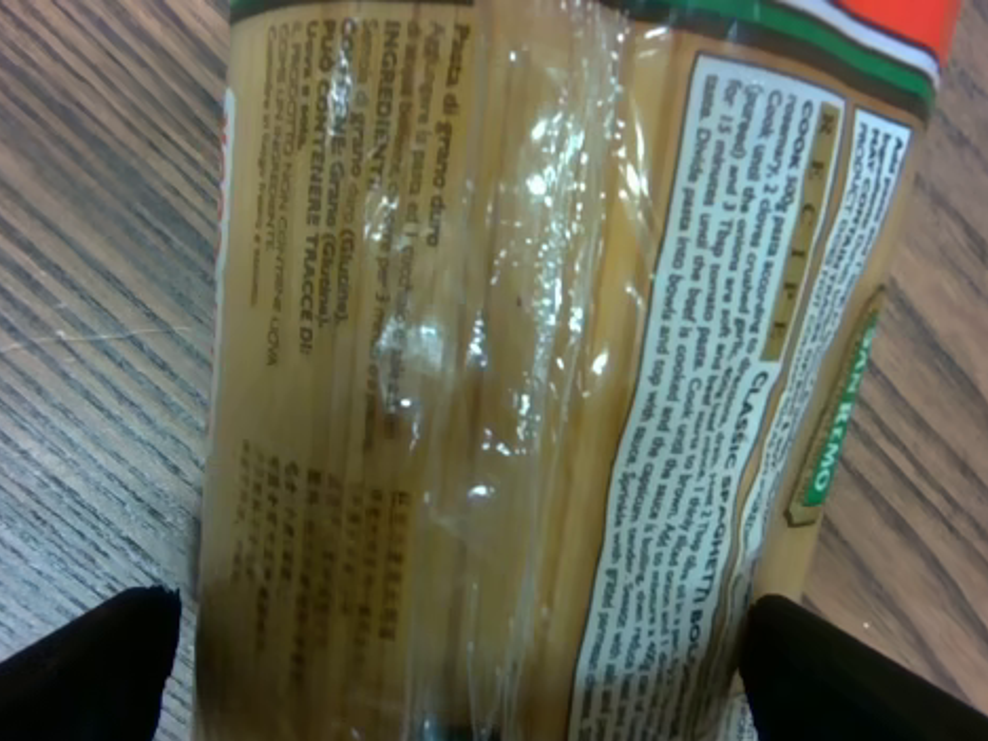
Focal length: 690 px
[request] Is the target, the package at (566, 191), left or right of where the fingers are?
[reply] Easy: right.
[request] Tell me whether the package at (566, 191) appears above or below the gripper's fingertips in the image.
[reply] In the image, the package at (566, 191) is above the gripper's fingertips.
